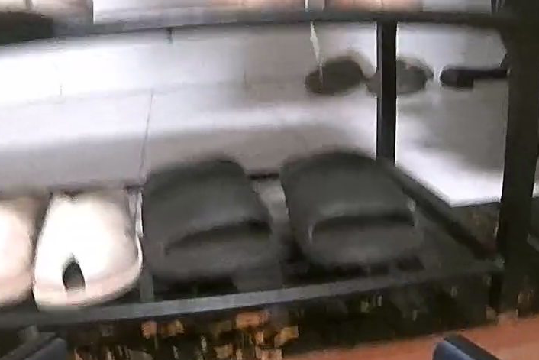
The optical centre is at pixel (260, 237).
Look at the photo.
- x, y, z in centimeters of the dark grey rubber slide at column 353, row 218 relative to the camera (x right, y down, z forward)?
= (8.6, 1.1, 48.2)
